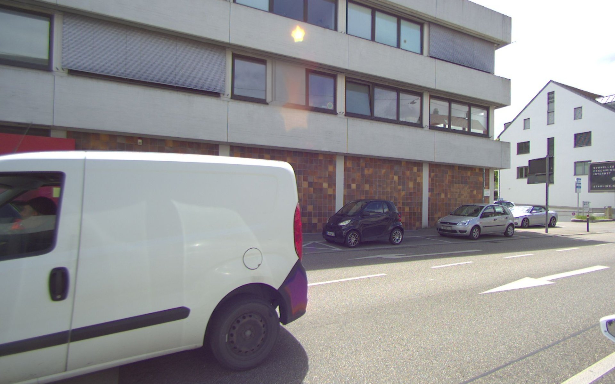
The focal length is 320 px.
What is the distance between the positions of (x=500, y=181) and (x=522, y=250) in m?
41.8

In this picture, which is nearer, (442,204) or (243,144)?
(243,144)

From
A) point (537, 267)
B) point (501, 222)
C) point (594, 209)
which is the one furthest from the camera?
point (594, 209)

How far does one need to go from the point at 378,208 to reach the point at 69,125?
35.1ft

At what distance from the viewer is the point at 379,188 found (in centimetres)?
1558

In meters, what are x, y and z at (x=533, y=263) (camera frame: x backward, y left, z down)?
(-7.22, -5.12, 1.53)

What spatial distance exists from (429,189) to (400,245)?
7533 mm

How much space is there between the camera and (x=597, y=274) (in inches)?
247

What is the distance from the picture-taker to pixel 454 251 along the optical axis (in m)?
9.25

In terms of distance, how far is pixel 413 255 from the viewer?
868 cm

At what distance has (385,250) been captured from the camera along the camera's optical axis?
9396 millimetres

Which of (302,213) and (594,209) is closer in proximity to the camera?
(302,213)

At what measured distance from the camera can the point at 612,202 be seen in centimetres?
3419

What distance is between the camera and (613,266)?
7.11 m

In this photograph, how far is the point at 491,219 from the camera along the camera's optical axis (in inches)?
536

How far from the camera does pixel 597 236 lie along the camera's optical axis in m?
13.5

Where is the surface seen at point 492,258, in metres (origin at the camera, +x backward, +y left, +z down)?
(-8.04, -4.65, 1.58)

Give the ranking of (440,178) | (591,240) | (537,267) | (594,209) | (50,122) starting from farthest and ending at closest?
(594,209) → (440,178) → (591,240) → (50,122) → (537,267)

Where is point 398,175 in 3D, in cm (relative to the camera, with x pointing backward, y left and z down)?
(-1604, -451, -93)

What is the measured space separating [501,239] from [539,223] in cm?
1049

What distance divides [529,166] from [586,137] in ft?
90.8

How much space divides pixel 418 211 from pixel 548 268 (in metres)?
9.78

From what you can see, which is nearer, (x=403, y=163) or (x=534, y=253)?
(x=534, y=253)
